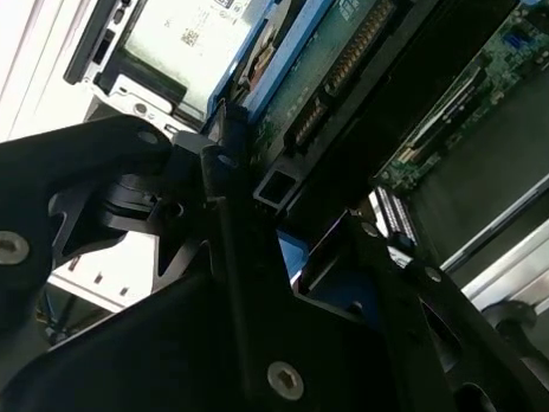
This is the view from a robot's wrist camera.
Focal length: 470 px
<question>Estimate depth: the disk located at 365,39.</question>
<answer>Depth: 11.1 centimetres.</answer>
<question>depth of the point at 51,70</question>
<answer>The point at 51,70 sits about 48.2 centimetres away.</answer>
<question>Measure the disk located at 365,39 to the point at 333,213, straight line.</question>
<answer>Around 4.8 centimetres, point to point.</answer>
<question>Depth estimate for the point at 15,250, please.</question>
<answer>6.9 centimetres.</answer>
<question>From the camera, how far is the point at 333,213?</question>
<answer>Roughly 13.5 centimetres from the viewpoint.</answer>
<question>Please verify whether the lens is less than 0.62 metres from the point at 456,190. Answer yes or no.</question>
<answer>Yes.</answer>
